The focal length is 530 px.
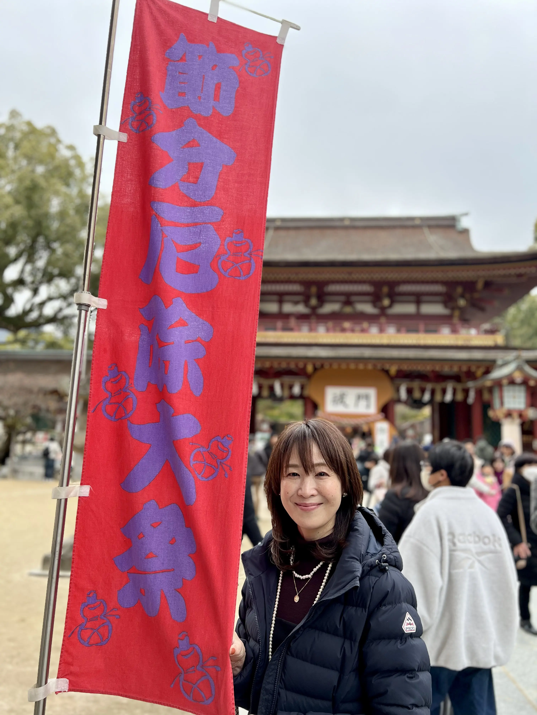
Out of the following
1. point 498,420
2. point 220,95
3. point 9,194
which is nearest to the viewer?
point 220,95

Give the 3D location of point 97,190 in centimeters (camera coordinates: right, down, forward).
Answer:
(-53, -52, 164)

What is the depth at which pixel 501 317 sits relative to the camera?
1437 inches

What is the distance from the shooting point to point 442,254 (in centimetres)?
1784

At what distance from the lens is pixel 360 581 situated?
1.38 meters

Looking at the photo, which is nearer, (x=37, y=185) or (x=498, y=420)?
(x=498, y=420)

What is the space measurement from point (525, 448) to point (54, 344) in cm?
2047

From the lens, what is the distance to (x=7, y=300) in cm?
2230

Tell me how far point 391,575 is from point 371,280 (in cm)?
1538

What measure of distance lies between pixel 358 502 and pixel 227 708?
25.5 inches

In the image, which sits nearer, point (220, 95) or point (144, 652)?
point (144, 652)

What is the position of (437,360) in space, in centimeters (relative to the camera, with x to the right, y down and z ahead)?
(461, 9, 1445)

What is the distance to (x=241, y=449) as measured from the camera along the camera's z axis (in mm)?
1612

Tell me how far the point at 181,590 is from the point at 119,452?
0.45m

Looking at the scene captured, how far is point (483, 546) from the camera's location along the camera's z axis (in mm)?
2400

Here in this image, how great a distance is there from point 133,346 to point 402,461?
2180mm

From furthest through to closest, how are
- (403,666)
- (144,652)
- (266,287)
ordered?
1. (266,287)
2. (144,652)
3. (403,666)

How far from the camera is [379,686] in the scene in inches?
51.1

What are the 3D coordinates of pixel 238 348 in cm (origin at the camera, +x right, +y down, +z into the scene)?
(-9, -3, 167)

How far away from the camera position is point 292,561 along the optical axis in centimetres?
151

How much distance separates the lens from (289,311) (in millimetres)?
17000

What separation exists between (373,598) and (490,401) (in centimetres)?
1525

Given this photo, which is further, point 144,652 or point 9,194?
point 9,194
